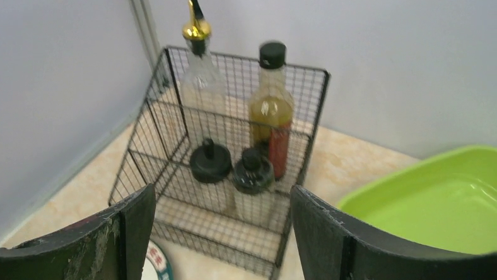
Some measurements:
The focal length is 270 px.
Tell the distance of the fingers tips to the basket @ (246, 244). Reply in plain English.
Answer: 0.339 metres.
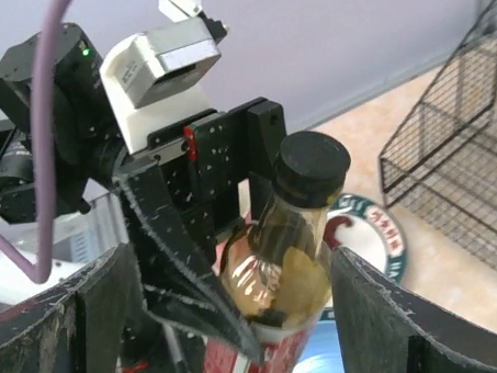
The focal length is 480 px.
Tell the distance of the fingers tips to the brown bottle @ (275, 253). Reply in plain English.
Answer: 0.086 metres.
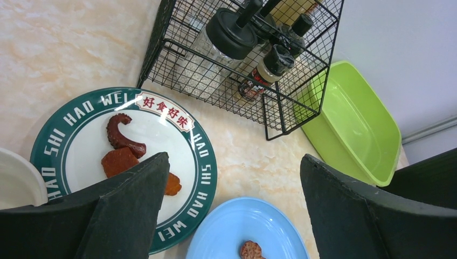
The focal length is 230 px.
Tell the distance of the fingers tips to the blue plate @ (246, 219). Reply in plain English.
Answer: 0.208 metres.
